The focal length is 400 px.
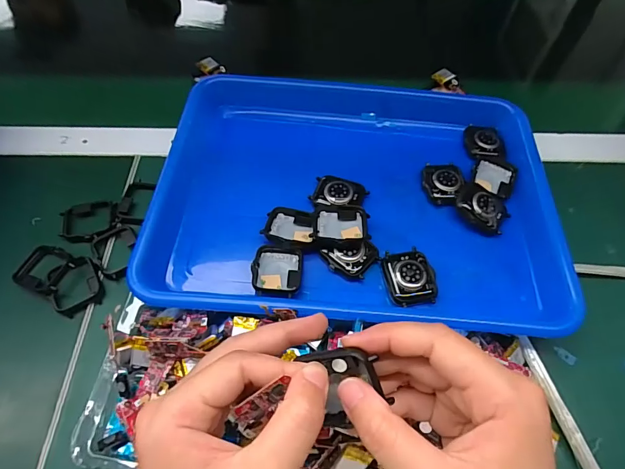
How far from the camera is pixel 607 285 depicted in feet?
1.102

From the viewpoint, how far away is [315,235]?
1.029 feet

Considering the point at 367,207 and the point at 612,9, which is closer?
the point at 367,207

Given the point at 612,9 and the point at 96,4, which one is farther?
the point at 612,9

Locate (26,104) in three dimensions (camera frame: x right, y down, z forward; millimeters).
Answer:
(-491, -222, 686)

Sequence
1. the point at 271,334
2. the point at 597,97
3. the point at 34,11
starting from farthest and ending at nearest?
the point at 597,97 > the point at 34,11 > the point at 271,334

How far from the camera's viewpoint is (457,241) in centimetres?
33.4

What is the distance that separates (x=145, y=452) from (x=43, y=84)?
78.0 centimetres

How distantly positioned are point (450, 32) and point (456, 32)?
31 mm

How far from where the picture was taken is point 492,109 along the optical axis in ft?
1.293

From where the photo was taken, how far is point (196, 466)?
153 mm

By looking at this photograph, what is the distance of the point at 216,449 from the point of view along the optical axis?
15.9 cm

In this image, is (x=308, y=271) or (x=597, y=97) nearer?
(x=308, y=271)

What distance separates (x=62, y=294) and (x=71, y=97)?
0.597 m

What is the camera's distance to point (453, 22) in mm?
1827

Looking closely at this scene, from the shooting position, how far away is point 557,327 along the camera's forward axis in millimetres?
275

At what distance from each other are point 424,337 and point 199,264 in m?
0.198

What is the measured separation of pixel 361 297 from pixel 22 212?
0.308 m

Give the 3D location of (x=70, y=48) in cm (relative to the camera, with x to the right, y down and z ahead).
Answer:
(-83.9, -64.5, 138.7)

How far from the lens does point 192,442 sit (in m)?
0.157

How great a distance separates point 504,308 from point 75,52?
1.623 meters

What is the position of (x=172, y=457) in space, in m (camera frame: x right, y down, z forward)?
(-0.053, 0.085, 0.152)

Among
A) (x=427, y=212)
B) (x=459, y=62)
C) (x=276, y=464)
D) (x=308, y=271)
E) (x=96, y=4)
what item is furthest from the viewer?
(x=459, y=62)
